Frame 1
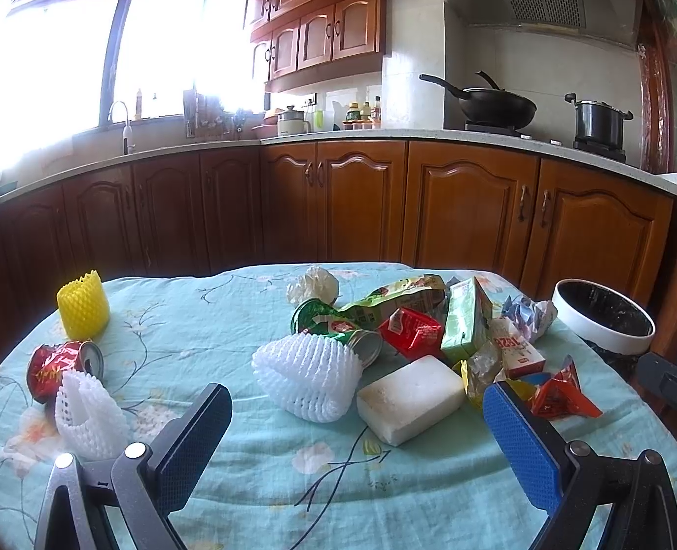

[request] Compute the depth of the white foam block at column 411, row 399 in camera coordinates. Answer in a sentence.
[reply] From the viewpoint of this photo, the white foam block at column 411, row 399 is 22.8 cm away.
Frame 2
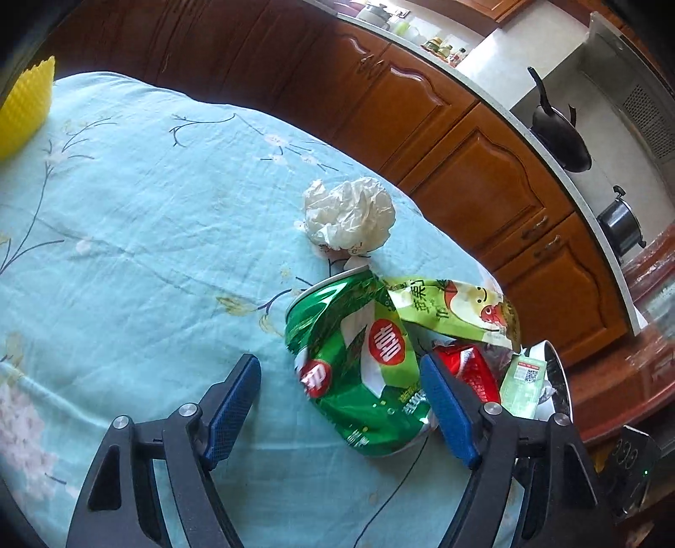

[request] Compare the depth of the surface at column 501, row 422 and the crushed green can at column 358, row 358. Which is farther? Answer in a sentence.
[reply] Of the surface at column 501, row 422 and the crushed green can at column 358, row 358, the one with the larger depth is the crushed green can at column 358, row 358.
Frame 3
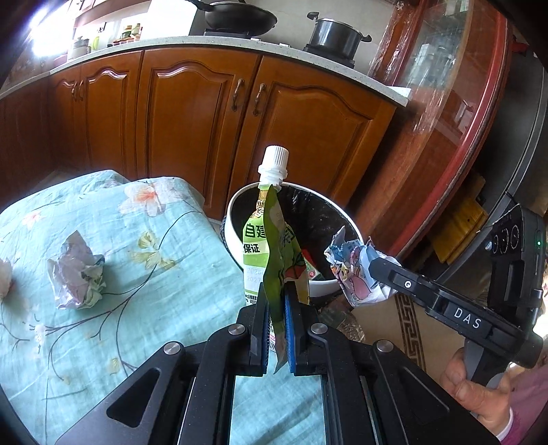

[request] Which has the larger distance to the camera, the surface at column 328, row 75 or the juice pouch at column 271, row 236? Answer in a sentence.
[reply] Ranking the surface at column 328, row 75 and the juice pouch at column 271, row 236 by depth, the farther comes out as the surface at column 328, row 75.
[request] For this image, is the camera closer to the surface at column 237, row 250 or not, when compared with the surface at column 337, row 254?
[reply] no
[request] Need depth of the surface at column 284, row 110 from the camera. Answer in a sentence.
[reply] The depth of the surface at column 284, row 110 is 57.7 cm.
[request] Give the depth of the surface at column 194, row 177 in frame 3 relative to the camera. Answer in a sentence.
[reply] The camera sees the surface at column 194, row 177 in frame 3 at a depth of 78.0 cm.
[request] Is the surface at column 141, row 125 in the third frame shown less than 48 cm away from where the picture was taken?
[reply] no
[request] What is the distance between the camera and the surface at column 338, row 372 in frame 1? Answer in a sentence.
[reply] Along the camera's viewing axis, the surface at column 338, row 372 in frame 1 is 23.4 cm out.
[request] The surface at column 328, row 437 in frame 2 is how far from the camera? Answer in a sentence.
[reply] From the lens, the surface at column 328, row 437 in frame 2 is about 13.7 cm away.
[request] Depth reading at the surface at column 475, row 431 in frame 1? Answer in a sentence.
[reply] The camera sees the surface at column 475, row 431 in frame 1 at a depth of 22.4 cm.
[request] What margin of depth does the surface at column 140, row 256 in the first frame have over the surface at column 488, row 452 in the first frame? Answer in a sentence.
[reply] The additional distance from the camera to the surface at column 140, row 256 in the first frame, beyond the surface at column 488, row 452 in the first frame, is 105.3 cm.
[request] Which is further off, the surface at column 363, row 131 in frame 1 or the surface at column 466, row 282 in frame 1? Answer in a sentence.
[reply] Measured from the camera, the farther of the surface at column 363, row 131 in frame 1 and the surface at column 466, row 282 in frame 1 is the surface at column 363, row 131 in frame 1.
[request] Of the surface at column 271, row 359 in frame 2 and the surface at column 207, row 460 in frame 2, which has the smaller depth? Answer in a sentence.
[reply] Between the surface at column 271, row 359 in frame 2 and the surface at column 207, row 460 in frame 2, the one closer to the camera is the surface at column 207, row 460 in frame 2.
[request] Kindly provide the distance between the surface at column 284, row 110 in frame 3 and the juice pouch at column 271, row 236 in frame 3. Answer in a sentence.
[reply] The surface at column 284, row 110 in frame 3 and the juice pouch at column 271, row 236 in frame 3 sit about 61.5 cm from each other.
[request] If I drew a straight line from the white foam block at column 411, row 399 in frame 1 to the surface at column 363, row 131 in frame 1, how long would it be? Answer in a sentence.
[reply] The Euclidean distance from the white foam block at column 411, row 399 in frame 1 to the surface at column 363, row 131 in frame 1 measures 108.2 cm.
